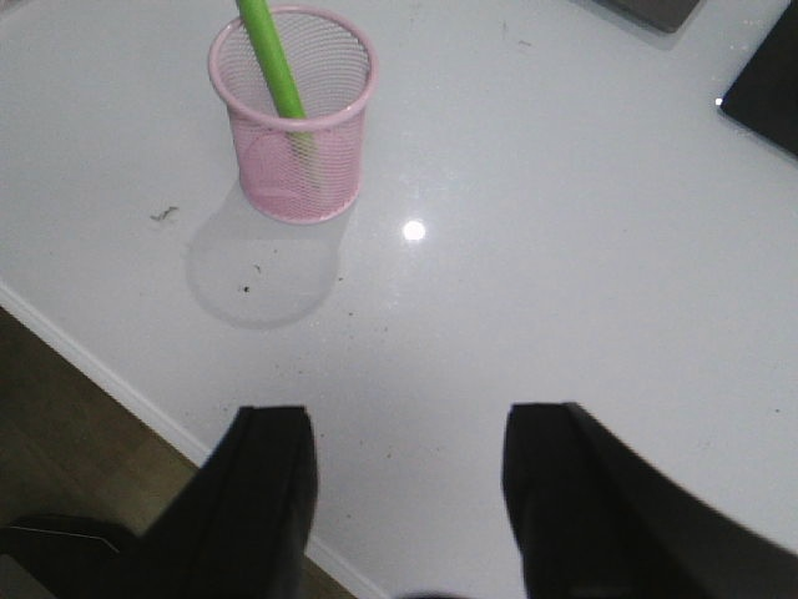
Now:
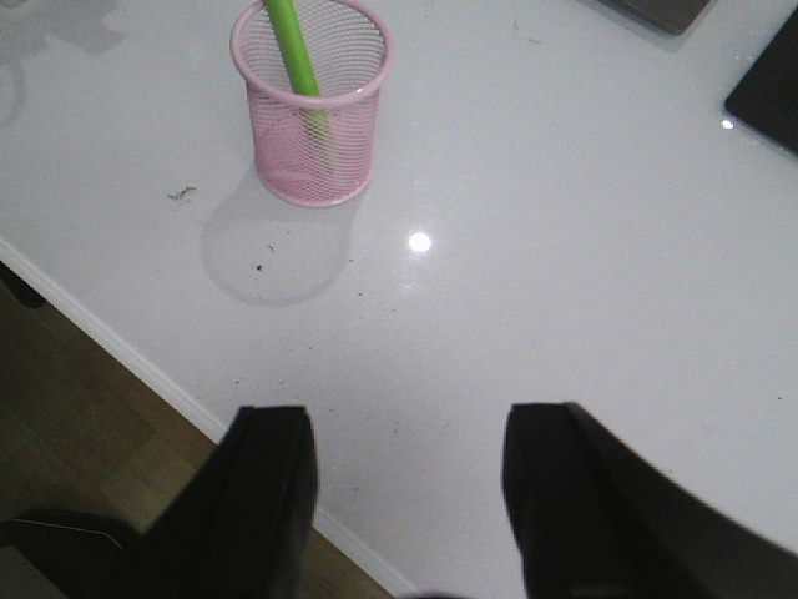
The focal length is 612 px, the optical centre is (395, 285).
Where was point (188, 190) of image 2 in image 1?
[171, 210]
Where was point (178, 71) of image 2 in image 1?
[159, 83]
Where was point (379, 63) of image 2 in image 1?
[364, 78]
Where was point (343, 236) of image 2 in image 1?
[332, 253]
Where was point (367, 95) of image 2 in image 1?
[353, 114]
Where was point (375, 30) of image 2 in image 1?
[359, 46]
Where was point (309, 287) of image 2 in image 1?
[299, 308]
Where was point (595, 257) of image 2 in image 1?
[589, 268]
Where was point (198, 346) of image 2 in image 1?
[186, 373]
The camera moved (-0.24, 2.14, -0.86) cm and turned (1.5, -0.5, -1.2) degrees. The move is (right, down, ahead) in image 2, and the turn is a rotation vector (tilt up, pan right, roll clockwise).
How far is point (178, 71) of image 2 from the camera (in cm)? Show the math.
In image 1: (159, 83)
Lens distortion: small
Without the rotation = (159, 83) rotated by (-1.5, 0.5, 1.2) degrees = (171, 96)
Parallax in y = 96 - 71 = 25 px
Pixels from centre = 96 - 285 = -189 px
Depth = (focal length · move down - pixels from centre · move ahead) / parallax = (612 · 2.14 - (-189) · (-0.86)) / 25 = (1309.68 - 162.54) / 25 = 1147.14 / 25 = 45.9 cm
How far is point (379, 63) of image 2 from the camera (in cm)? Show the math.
In image 1: (364, 78)
Lens distortion: small
Without the rotation = (364, 78) rotated by (-1.5, 0.5, 1.2) degrees = (374, 95)
Parallax in y = 95 - 63 = 32 px
Pixels from centre = 95 - 285 = -190 px
Depth = (focal length · move down - pixels from centre · move ahead) / parallax = (612 · 2.14 - (-190) · (-0.86)) / 32 = (1309.68 - 163.4) / 32 = 1146.28 / 32 = 35.8 cm
